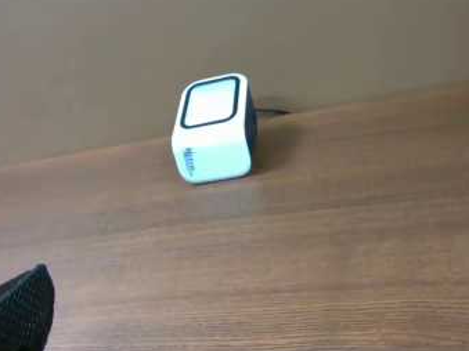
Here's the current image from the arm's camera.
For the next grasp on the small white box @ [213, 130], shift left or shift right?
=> left
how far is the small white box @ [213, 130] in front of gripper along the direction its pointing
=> ~386 millimeters
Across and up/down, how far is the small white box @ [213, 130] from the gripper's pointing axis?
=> 66 millimeters left; 141 millimeters down
